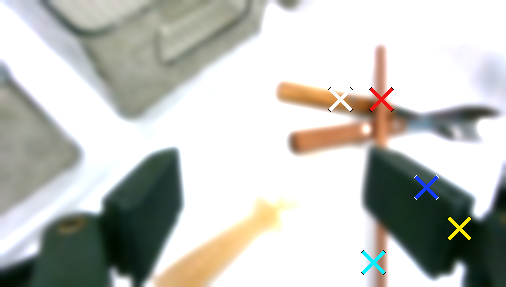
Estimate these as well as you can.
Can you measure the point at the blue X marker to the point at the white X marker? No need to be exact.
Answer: about 15 centimetres
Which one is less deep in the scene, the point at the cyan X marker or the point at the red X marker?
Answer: the point at the cyan X marker
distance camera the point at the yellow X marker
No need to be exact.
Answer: about 7 centimetres
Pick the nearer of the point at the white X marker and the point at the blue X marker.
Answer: the point at the blue X marker
